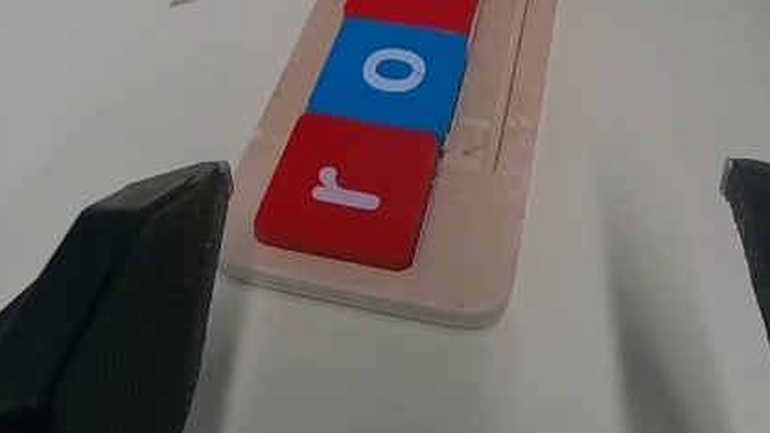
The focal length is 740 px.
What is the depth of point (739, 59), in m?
0.196
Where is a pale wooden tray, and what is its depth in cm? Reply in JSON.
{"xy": [459, 282], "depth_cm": 14.5}
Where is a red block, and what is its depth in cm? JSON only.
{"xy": [349, 190], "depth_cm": 14.9}
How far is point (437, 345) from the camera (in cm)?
14.2
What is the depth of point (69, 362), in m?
0.061
